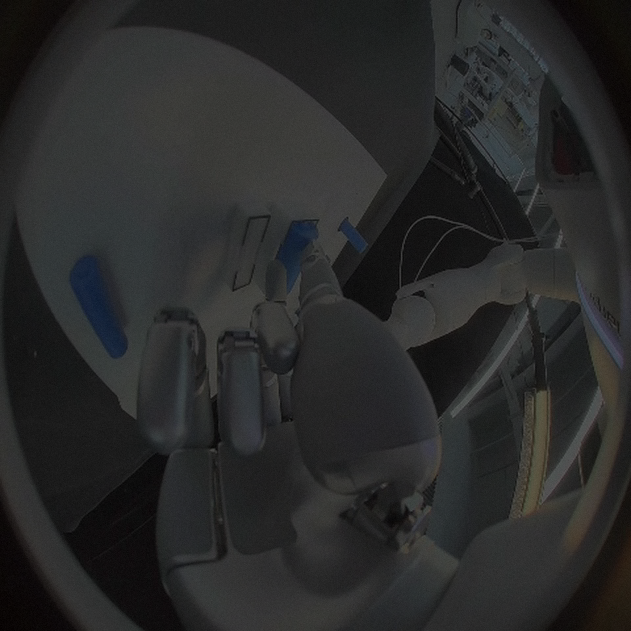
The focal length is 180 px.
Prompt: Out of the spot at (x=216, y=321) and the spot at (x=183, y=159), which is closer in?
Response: the spot at (x=183, y=159)

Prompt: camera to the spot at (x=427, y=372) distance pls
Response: roughly 74.5 centimeters

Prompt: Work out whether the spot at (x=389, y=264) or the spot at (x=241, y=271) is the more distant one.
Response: the spot at (x=389, y=264)

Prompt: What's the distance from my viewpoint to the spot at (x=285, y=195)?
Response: roughly 12.2 centimeters

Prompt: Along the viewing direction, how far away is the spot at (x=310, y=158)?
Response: roughly 11.3 centimeters

